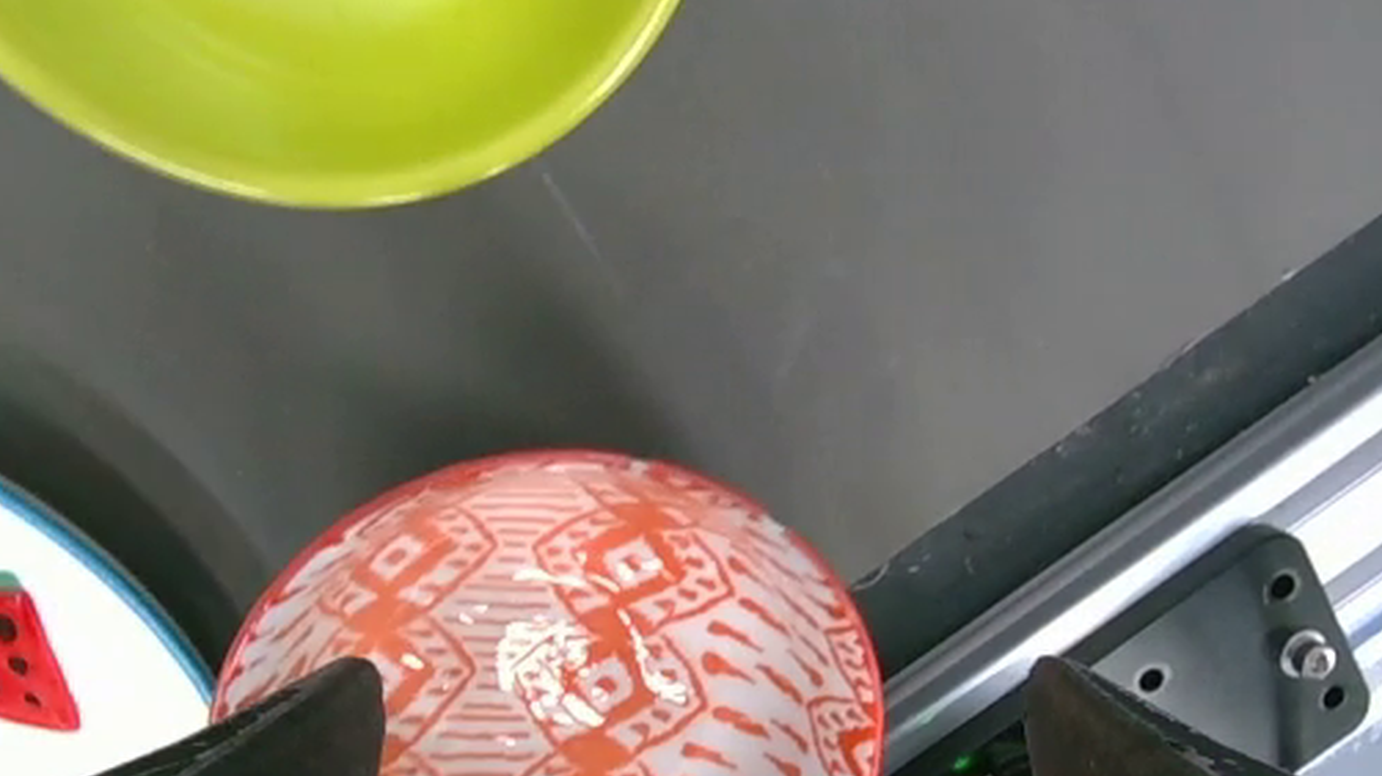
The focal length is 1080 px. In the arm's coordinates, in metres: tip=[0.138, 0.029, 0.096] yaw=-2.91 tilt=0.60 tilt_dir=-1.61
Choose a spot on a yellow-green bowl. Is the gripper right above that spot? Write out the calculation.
Yellow-green bowl: at (273, 31)
Where the gripper would land: (669, 600)
Error right in the image ≈ -0.059 m
Error up in the image ≈ 0.088 m
Image right, in the arm's axes = (cos(yaw), sin(yaw)) = (cos(-2.91), sin(-2.91)) = (-0.973, -0.230)
Image up, in the arm's axes = (-sin(yaw), cos(yaw)) = (0.230, -0.973)
Move = error right × image right + error up × image up = -0.059 × (-0.973, -0.230) + 0.088 × (0.230, -0.973) = (0.078, -0.072) m
New position = tip + move = (0.138, 0.029) + (0.078, -0.072) = (0.216, -0.043) m
Distance to move = √(0.078² + (-0.072)²) = 0.106 m
Lined up (within 0.02 m)? 0.106 ≥ 0.02, so no
